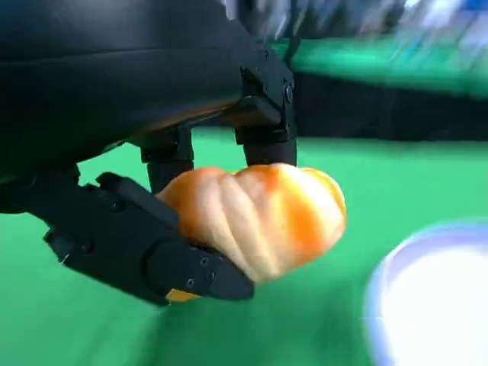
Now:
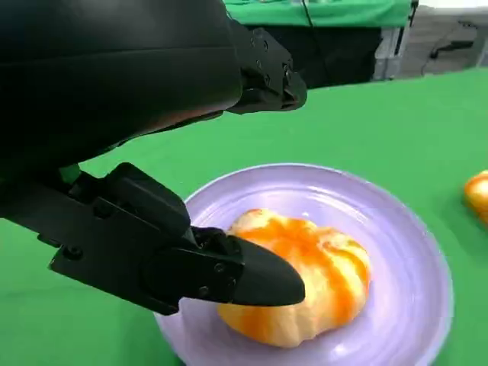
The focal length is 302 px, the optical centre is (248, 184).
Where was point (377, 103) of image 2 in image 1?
out of view
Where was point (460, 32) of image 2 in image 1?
out of view
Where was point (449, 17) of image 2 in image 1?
out of view
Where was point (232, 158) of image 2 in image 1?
[415, 213]
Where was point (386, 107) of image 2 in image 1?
out of view
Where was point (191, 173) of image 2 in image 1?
[368, 219]
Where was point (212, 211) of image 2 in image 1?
[418, 272]
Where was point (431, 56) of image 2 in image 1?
out of view
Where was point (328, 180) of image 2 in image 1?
out of view
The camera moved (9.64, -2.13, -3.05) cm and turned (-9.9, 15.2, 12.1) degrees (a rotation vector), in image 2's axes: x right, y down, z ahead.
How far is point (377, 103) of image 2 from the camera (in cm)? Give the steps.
In image 1: out of view, so can't triangulate
Depth ≈ 45.3 cm
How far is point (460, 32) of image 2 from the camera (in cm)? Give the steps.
In image 1: out of view, so can't triangulate
Depth ≈ 258.8 cm
